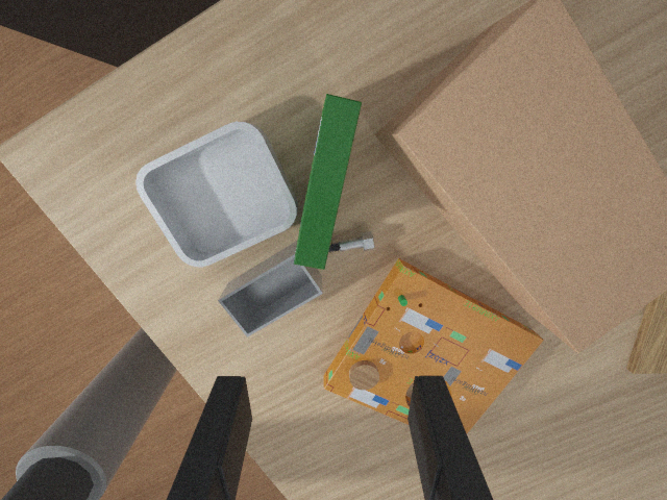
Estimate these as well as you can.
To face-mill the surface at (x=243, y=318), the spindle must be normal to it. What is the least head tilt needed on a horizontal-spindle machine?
Approx. 1 degree
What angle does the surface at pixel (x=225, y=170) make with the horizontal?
Approx. 0 degrees
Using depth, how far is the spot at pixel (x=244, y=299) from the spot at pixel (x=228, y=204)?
Approx. 91 mm
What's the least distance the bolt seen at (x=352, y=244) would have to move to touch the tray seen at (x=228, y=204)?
Approx. 26 mm
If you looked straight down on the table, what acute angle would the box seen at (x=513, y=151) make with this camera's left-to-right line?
Approx. 47 degrees
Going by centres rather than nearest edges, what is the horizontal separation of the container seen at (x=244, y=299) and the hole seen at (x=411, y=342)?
Approx. 142 mm
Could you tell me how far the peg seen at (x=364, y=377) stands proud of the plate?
Approx. 7 mm
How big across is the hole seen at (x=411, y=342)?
Approx. 24 mm
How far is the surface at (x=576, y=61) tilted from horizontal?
Approx. 0 degrees
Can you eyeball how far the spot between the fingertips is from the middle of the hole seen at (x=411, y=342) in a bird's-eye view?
Approx. 127 mm
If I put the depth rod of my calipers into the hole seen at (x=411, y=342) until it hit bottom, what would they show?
Approx. 6 mm
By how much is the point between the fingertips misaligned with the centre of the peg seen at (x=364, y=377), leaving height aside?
Approx. 133 mm
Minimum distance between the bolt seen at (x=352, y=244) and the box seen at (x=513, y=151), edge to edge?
Approx. 56 mm
